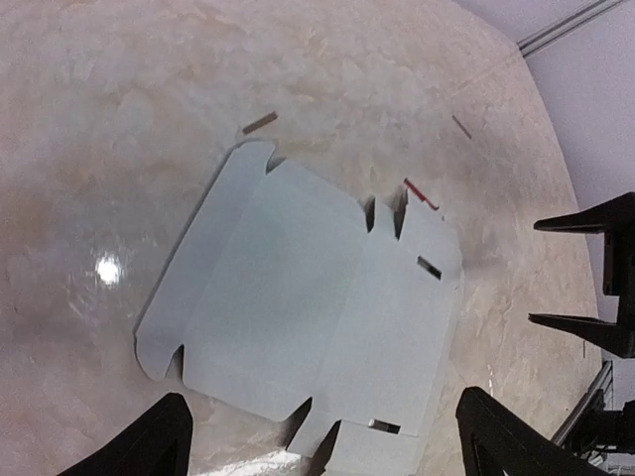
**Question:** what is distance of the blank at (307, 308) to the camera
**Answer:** Approximately 0.219 meters.

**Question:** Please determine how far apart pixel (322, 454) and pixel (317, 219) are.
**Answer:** Approximately 0.158 meters.

